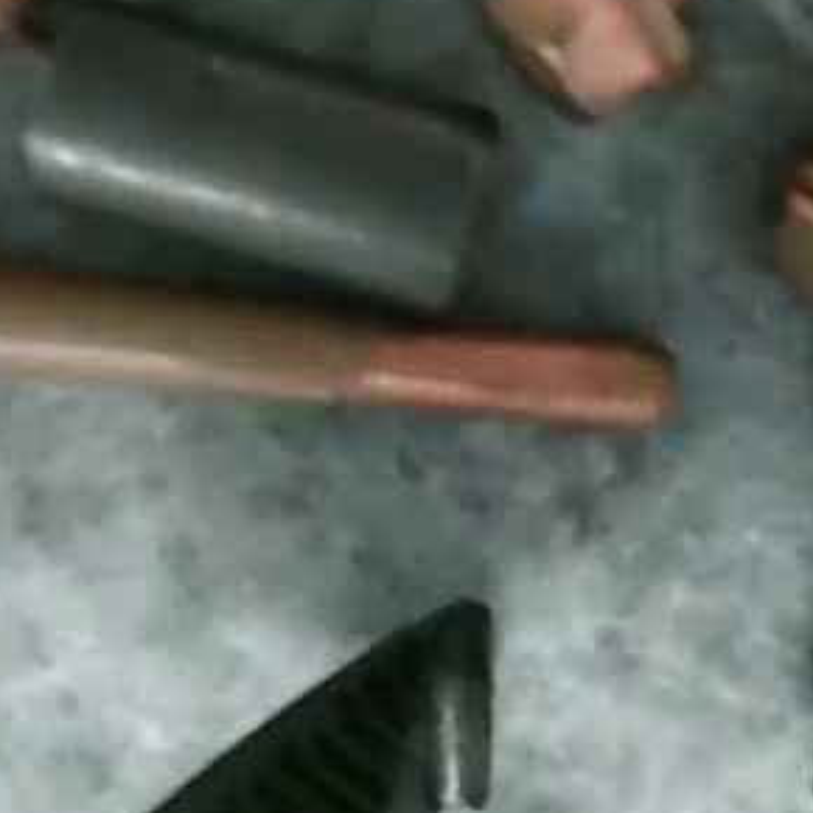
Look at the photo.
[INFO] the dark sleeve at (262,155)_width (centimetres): 1.7
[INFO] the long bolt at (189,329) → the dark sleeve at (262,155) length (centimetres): 1.8
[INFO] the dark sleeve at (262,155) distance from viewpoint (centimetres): 10.3
